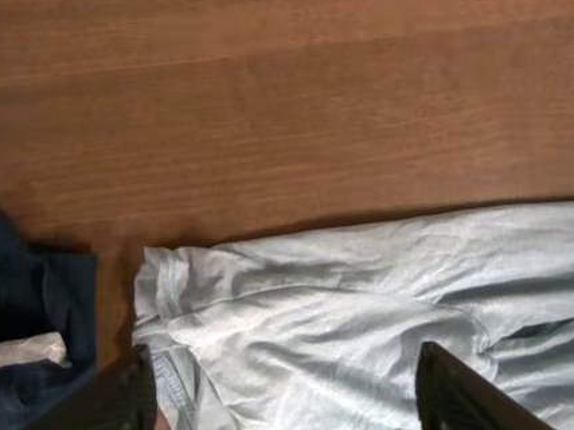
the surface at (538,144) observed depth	336 mm
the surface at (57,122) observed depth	295 mm
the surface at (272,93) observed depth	311 mm
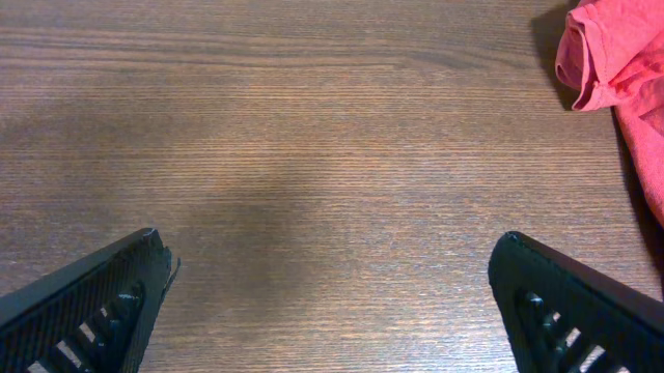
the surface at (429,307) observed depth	186 mm
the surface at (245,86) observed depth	236 mm
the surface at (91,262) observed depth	73 mm
